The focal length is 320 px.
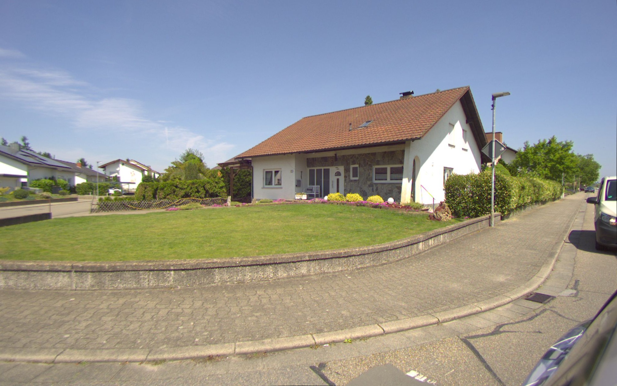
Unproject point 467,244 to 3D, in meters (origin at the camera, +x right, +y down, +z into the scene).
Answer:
(4.14, 1.34, 8.10)

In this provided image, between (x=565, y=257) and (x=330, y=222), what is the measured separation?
6.74 metres

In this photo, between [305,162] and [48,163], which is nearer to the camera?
[305,162]

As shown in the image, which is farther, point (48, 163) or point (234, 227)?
point (48, 163)

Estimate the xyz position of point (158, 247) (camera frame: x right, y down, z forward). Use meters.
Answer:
(-3.51, 1.34, 7.65)

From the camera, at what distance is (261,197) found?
78.6ft

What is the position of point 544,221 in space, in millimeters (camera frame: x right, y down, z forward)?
(10062, 1290, 13391)

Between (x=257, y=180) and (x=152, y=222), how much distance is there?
12218 millimetres

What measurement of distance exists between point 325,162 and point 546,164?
28235mm

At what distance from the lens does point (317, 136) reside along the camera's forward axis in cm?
2155

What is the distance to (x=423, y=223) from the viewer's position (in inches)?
473

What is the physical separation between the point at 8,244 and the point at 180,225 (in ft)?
14.9

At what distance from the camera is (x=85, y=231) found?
9.98m

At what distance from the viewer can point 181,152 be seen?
5178 centimetres

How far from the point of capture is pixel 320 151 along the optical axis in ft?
70.7

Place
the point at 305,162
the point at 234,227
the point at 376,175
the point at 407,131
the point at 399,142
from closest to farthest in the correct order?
the point at 234,227 → the point at 407,131 → the point at 399,142 → the point at 376,175 → the point at 305,162

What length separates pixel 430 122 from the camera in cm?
1617

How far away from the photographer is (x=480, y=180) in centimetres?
1434

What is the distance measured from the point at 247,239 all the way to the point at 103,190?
54.9 m

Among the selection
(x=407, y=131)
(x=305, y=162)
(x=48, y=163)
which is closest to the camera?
(x=407, y=131)

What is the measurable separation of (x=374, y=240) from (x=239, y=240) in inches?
145

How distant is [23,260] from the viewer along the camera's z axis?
6.30 meters

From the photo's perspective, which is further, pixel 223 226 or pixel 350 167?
pixel 350 167
